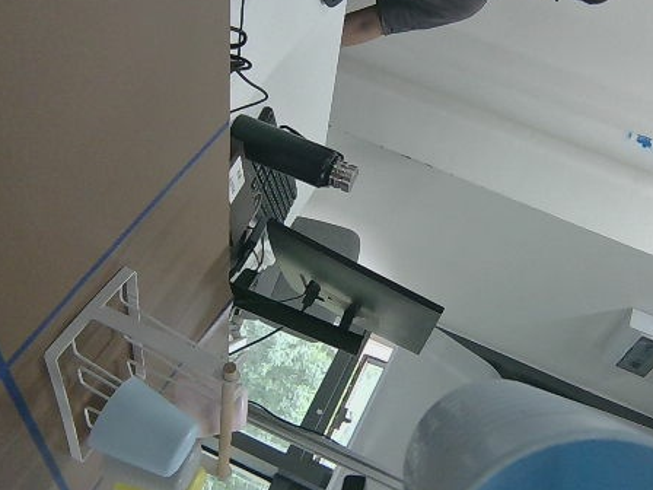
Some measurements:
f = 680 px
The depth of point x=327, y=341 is 130 centimeters.
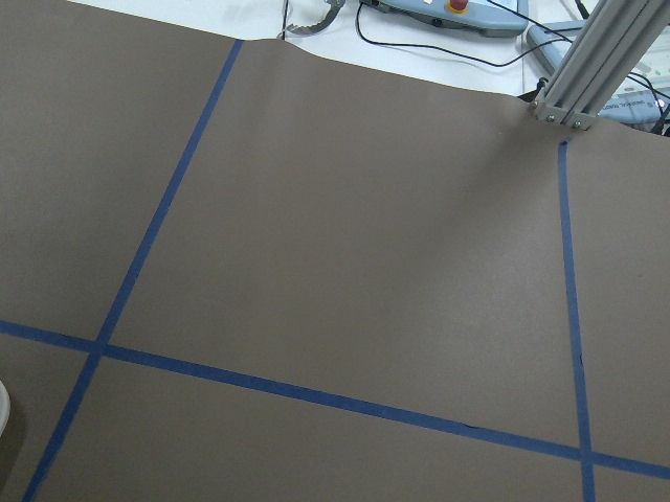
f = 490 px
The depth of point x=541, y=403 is 41 centimeters.
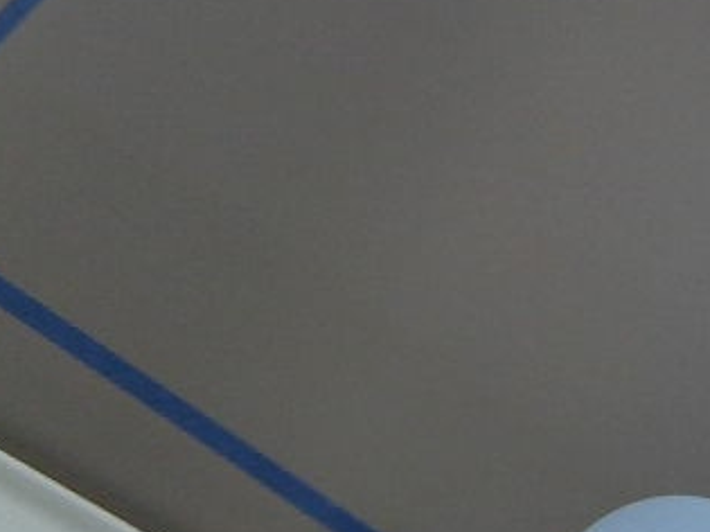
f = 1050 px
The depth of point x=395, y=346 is 46 centimeters.
